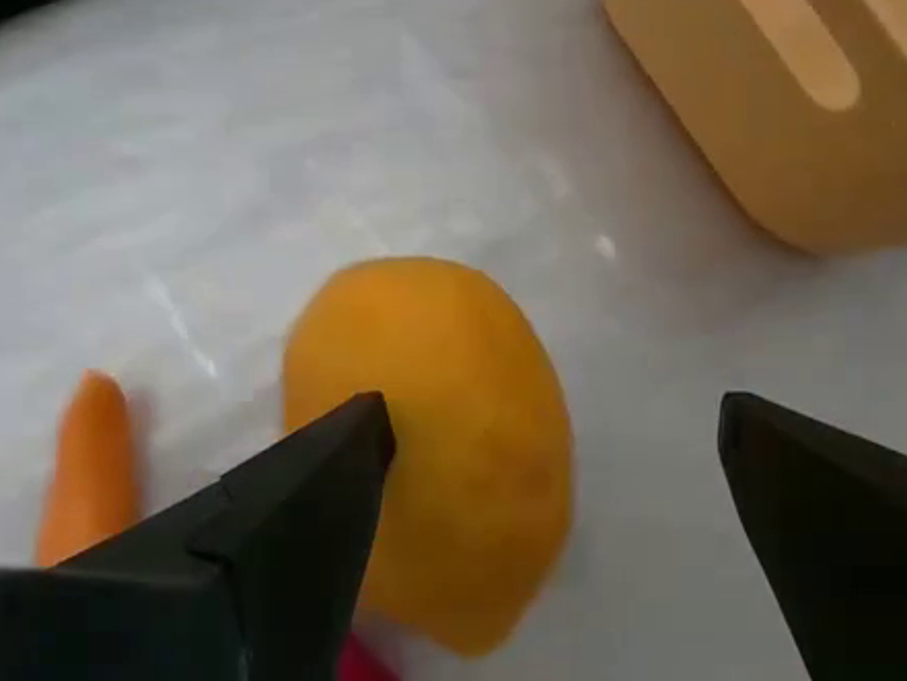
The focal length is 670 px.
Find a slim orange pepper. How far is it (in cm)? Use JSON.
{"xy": [87, 463], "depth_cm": 12.7}
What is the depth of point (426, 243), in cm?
15.9
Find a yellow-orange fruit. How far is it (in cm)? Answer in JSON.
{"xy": [428, 435], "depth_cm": 10.7}
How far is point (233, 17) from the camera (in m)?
0.16
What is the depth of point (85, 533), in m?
0.12
